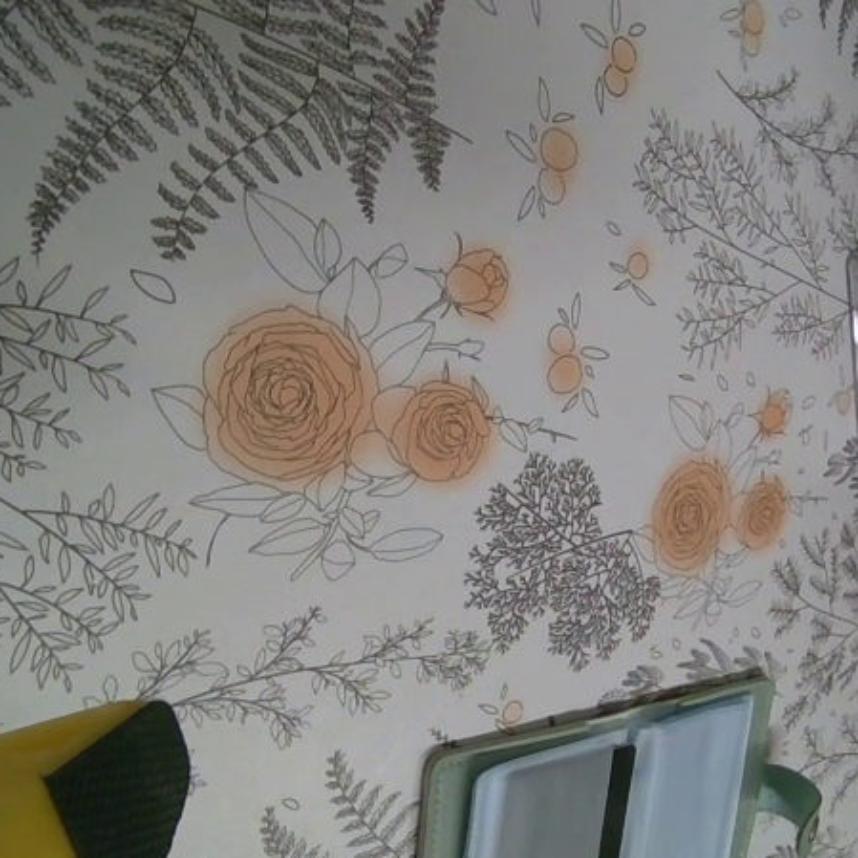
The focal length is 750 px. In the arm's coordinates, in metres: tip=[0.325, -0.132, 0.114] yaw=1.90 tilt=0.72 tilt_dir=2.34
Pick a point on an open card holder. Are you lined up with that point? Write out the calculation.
Open card holder: pixel (686, 813)
Spot straight below the gripper: (271, 557)
Error right in the picture ≈ 0.140 m
Error up in the picture ≈ -0.125 m
Picture right, in the arm's axes = (cos(yaw), sin(yaw)) = (cos(1.90), sin(1.90)) = (-0.323, 0.946)
Picture up, in the arm's axes = (-sin(yaw), cos(yaw)) = (-0.946, -0.323)
Move = error right * picture right + error up * picture up = 0.140 * (-0.323, 0.946) + (-0.125) * (-0.946, -0.323) = (0.073, 0.173) m
Goal = tip + move = (0.325, -0.132) + (0.073, 0.173) = (0.398, 0.041) m
Length of the move = sqrt(0.073^2 + 0.173^2) = 0.188 m
Lined up (within 0.02 m)? 0.188 >= 0.02, so no
